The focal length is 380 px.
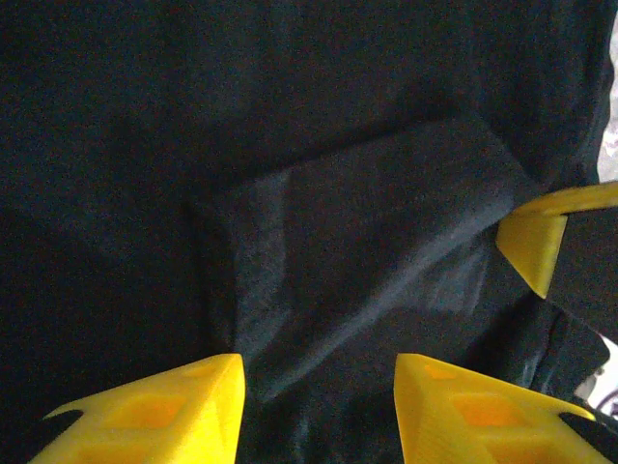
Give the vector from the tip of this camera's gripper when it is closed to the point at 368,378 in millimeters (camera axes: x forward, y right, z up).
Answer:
(43, 18, -17)

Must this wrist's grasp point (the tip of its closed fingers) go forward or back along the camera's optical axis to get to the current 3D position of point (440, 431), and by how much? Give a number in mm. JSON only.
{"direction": "back", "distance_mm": 32}

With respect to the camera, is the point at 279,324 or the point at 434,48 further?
the point at 434,48

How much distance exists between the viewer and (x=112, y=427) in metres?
0.06

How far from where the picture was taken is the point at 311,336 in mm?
110

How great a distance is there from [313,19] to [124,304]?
0.261 ft

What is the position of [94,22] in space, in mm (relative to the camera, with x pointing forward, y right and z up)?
(65, -38, 37)

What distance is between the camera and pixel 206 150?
0.08 meters

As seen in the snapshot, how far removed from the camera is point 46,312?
0.07 meters

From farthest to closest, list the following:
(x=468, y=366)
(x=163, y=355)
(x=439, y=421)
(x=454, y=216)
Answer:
1. (x=468, y=366)
2. (x=454, y=216)
3. (x=163, y=355)
4. (x=439, y=421)

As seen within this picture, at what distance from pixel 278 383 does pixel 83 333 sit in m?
0.05

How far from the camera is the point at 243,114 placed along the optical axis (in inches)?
3.41

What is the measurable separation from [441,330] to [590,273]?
0.200 feet

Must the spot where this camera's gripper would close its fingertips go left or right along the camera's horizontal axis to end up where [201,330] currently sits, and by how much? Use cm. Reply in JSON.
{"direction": "left", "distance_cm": 2.8}

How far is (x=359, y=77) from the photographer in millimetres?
107

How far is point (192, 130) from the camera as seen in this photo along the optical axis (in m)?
0.08

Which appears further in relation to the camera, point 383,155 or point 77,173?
point 383,155

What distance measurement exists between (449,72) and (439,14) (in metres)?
0.02

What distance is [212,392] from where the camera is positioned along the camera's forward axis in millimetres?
70

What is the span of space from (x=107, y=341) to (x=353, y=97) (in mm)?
86

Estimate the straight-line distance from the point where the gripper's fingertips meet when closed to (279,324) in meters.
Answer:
0.02

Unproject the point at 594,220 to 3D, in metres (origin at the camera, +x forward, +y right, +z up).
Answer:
(0.139, 0.104, 0.004)

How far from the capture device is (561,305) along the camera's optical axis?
0.15m

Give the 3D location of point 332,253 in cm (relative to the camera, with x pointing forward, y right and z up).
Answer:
(11.2, 0.6, -0.6)

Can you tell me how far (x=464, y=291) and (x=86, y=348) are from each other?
0.15 meters

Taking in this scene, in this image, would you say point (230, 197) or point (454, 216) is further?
point (454, 216)

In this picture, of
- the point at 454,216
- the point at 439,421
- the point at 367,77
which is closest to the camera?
the point at 439,421
